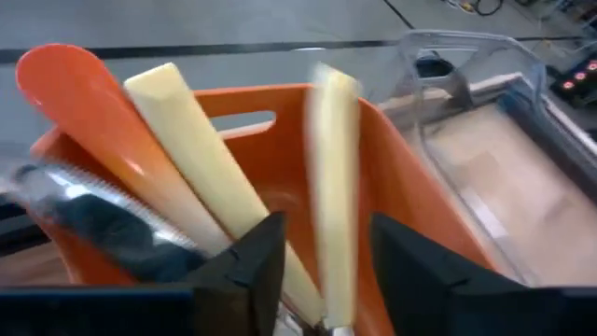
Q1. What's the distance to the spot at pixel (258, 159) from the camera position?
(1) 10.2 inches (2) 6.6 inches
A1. 2

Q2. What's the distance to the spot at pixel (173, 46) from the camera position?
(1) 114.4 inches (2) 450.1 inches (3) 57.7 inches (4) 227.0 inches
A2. 3

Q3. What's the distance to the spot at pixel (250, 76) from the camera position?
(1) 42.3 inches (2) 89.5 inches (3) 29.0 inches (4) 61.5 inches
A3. 4

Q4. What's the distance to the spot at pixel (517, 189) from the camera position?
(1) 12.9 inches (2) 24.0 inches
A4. 1

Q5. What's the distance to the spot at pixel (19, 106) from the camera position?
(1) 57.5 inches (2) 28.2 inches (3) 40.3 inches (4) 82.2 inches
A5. 3

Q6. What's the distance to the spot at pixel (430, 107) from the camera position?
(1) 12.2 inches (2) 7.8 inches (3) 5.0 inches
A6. 1

